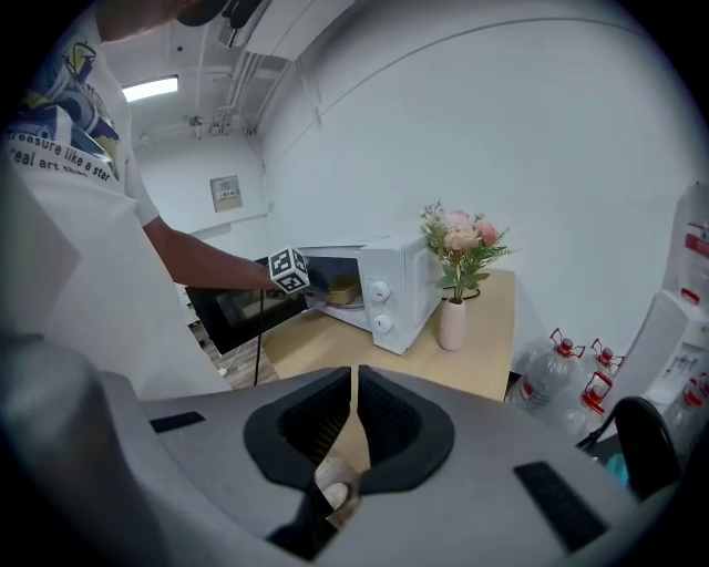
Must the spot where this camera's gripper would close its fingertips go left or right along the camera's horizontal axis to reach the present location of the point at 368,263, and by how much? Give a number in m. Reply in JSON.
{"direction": "right", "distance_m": 0.032}

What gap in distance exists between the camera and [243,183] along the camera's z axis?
2202 mm

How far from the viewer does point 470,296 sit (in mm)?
535

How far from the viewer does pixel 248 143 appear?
2.064 meters

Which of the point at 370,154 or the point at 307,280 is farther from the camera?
the point at 370,154

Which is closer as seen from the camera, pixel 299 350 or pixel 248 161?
pixel 299 350

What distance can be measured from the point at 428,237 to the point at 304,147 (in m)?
1.885

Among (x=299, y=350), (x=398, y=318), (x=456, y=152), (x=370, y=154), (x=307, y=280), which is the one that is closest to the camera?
(x=398, y=318)

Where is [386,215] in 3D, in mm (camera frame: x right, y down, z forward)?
(215, -466, 1106)

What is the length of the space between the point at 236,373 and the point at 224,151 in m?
3.169

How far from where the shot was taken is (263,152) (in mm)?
2127

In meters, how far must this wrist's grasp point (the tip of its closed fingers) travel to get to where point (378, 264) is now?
0.220

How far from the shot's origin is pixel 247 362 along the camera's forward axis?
1341 millimetres

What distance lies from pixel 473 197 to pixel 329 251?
79.7 cm

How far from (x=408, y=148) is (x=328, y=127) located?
86.0 centimetres

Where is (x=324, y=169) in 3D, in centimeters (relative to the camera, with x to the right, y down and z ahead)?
(-28.9, -105.0, 137.9)

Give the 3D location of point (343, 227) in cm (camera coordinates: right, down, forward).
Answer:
(-9.8, -48.6, 143.8)

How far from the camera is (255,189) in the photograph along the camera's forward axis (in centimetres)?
235.7

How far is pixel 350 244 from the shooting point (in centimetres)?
37.3

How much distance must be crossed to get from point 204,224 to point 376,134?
2.604 m

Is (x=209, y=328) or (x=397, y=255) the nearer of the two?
(x=397, y=255)

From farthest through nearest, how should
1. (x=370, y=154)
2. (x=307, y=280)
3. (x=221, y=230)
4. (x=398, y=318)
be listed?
(x=221, y=230) → (x=370, y=154) → (x=307, y=280) → (x=398, y=318)

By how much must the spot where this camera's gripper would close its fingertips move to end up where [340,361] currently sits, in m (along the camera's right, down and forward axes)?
(-0.027, 0.136, 0.270)

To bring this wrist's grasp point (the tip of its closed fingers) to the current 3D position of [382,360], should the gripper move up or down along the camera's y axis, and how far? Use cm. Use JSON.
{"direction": "down", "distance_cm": 12.6}

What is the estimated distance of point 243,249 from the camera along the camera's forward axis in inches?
94.95

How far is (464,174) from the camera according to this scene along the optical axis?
0.675 meters

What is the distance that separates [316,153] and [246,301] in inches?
62.73
